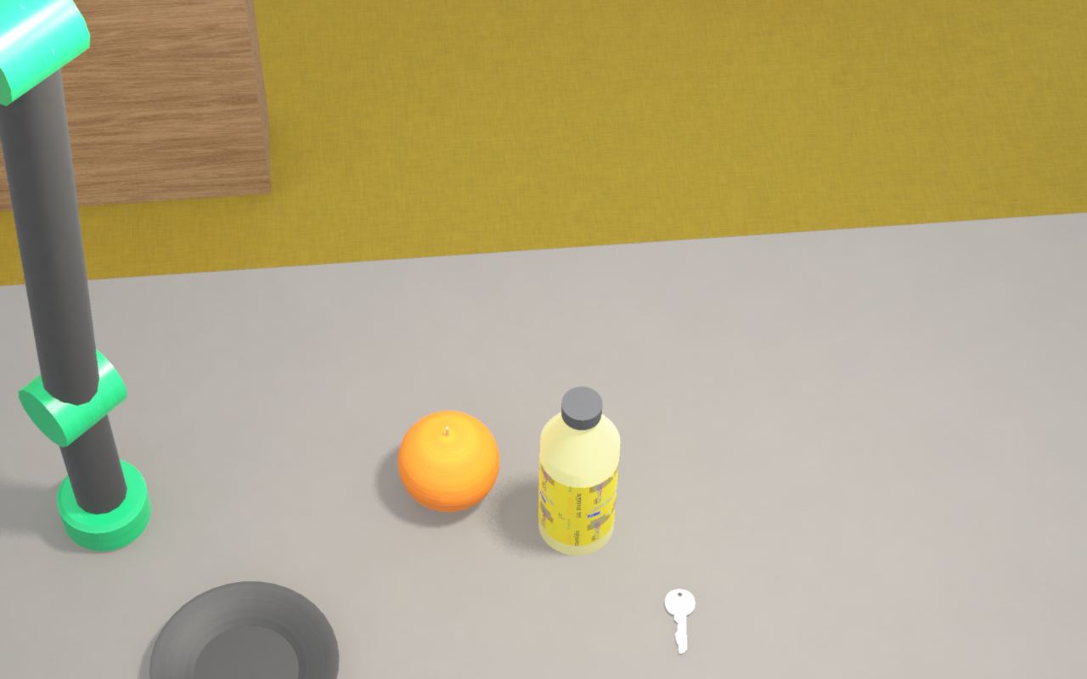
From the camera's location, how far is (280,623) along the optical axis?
1.637 m

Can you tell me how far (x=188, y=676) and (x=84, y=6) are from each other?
1343mm

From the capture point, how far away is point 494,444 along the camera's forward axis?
1682mm

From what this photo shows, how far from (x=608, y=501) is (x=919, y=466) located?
274 millimetres

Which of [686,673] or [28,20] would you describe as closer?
[28,20]

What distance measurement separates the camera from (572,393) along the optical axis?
1.573 meters

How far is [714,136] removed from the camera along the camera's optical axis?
3.136 meters

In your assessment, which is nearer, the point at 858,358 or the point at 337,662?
the point at 337,662

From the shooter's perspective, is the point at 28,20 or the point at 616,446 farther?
the point at 616,446

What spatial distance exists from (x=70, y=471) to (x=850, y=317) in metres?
0.662

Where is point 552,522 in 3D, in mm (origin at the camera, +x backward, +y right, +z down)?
(-1658, 7, 141)

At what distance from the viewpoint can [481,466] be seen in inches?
65.43

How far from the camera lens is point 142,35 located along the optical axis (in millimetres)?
2779

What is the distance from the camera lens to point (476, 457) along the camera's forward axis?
1.660m

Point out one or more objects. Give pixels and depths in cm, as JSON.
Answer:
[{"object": "bottle", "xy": [578, 475], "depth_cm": 159.2}]

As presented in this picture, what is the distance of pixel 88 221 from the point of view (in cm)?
302.6

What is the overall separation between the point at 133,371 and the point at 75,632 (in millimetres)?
245

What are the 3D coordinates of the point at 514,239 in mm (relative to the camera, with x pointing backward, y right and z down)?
(-3017, -41, -140)
